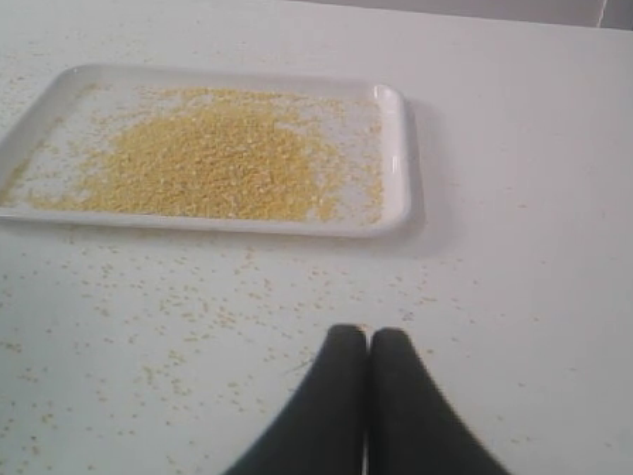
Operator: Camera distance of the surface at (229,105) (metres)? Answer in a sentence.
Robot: From the viewpoint of this photo, the surface at (229,105) is 0.511 m away.
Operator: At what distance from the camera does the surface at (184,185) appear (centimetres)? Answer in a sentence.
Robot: From the viewpoint of this photo, the surface at (184,185) is 42.9 cm away.
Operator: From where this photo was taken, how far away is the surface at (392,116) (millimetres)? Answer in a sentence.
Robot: Along the camera's viewing axis, the surface at (392,116) is 503 mm out.
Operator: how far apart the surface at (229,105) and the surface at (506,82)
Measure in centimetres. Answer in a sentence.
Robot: As the crow flies, the surface at (229,105) to the surface at (506,82) is 22.7 cm.
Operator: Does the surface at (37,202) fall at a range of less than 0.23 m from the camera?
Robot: no
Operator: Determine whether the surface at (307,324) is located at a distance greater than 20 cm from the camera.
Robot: yes
